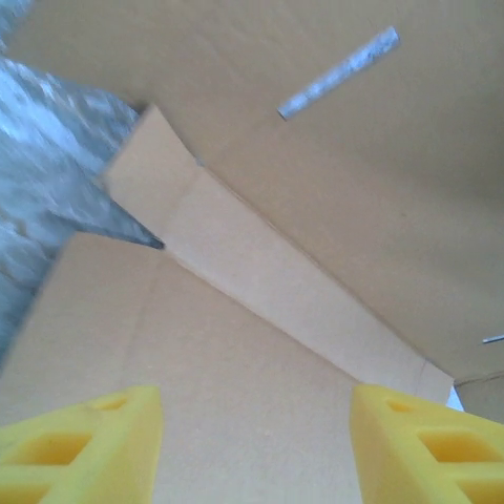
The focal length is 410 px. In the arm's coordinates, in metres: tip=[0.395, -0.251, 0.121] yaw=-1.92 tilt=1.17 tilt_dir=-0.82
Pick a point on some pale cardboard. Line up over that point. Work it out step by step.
Pale cardboard: at (427, 179)
Spot straight below the gripper: (58, 438)
Gap right in the picture ≈ 0.132 m
Gap up in the picture ≈ 0.137 m
Picture right, in the arm's axes = (cos(yaw), sin(yaw)) = (cos(-1.92), sin(-1.92)) = (-0.342, -0.940)
Picture up, in the arm's axes = (-sin(yaw), cos(yaw)) = (0.940, -0.342)
Move = gap right * picture right + gap up * picture up = 0.132 * (-0.342, -0.940) + 0.137 * (0.940, -0.342) = (0.084, -0.171) m
Target = tip + move = (0.395, -0.251) + (0.084, -0.171) = (0.479, -0.422) m
Length of the move = sqrt(0.084^2 + (-0.171)^2) = 0.191 m
Lined up before moving (within 0.02 m)? 0.191 >= 0.02, so no
